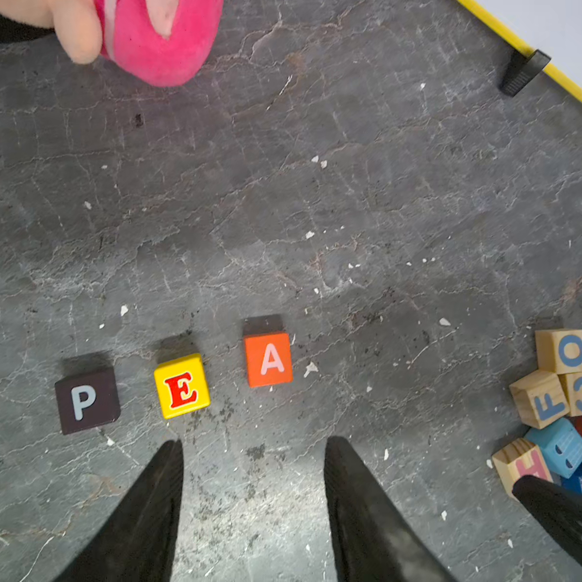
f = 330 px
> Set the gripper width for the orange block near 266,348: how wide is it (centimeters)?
Approximately 2.9 cm.
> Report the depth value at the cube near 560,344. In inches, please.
About 9.8 in.
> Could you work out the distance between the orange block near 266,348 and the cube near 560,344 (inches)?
Estimated: 9.0 in.
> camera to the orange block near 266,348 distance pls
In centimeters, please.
Approximately 21.2 cm.
